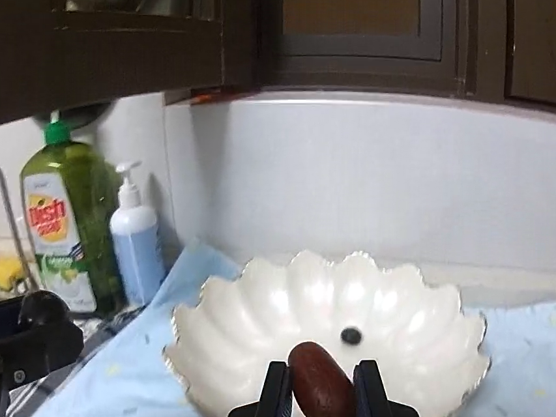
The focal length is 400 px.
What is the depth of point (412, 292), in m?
0.429
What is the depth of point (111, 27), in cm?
24.3
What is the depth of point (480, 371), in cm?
28.9
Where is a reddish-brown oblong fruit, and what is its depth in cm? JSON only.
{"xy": [324, 388], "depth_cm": 11.4}
